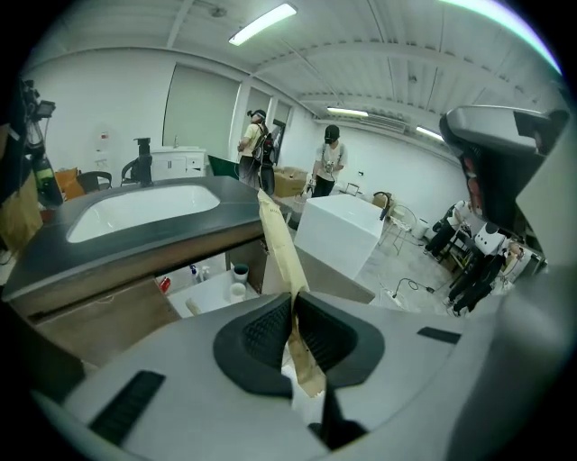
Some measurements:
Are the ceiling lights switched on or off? Switched on
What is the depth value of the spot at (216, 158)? 2.32 meters
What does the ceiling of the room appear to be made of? The ceiling appears to be made of ribbed metal panels.
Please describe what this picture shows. A gripper with black fingers holds a long, tan, narrow item in a bright white room containing a dark countertop with a white basin, while people stand in the background.
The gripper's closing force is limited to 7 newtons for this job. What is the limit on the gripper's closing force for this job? The closing force is limited to 7 newtons.
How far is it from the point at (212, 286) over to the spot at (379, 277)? 1.77 meters
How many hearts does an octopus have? An octopus has three hearts.
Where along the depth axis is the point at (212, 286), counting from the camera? 0.67 meters
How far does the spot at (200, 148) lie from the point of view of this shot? 2.51 meters
